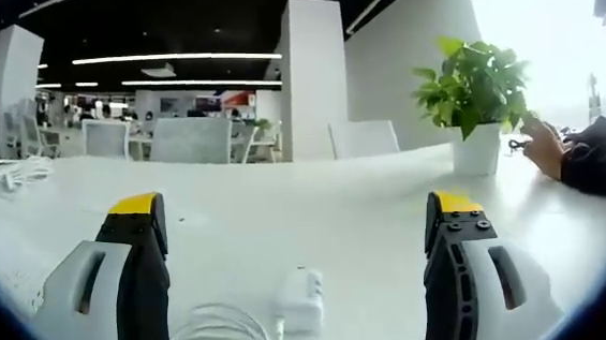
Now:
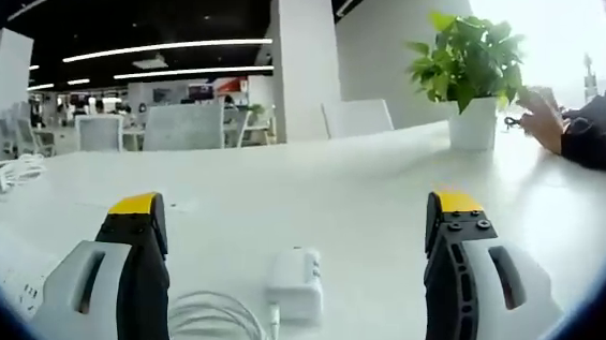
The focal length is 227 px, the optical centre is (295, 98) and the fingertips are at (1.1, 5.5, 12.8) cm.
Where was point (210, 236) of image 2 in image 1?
[217, 251]
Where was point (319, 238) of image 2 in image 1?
[322, 259]
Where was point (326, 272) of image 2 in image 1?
[328, 291]
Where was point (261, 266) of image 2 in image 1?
[265, 283]
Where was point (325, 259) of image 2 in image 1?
[327, 278]
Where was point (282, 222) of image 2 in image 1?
[287, 242]
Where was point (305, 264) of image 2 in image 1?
[308, 283]
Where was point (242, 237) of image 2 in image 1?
[248, 254]
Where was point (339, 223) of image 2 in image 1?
[342, 245]
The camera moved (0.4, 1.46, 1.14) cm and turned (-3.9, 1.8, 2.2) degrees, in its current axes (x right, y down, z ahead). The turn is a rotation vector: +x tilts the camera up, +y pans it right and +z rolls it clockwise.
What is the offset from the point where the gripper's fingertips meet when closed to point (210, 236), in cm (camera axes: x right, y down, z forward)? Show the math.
In image 1: (217, 251)
Lens distortion: too large to triangulate
Estimated depth ≈ 20.8 cm
Right of the camera ≈ -9.6 cm
Down from the camera ≈ 15.6 cm
From the fingertips = (right, down, depth) - fingertips = (-9.6, 15.6, 20.8) - (1.1, 5.5, 12.8) = (-10.7, 10.1, 8.0) cm
Between the fingers? no
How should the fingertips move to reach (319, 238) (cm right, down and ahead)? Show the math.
In image 1: (322, 259)
Lens distortion: too large to triangulate
Estimated depth ≈ 20.5 cm
Right of the camera ≈ 2.4 cm
Down from the camera ≈ 14.8 cm
From the fingertips = (right, down, depth) - fingertips = (2.4, 14.8, 20.5) - (1.1, 5.5, 12.8) = (1.3, 9.3, 7.7) cm
Between the fingers? no
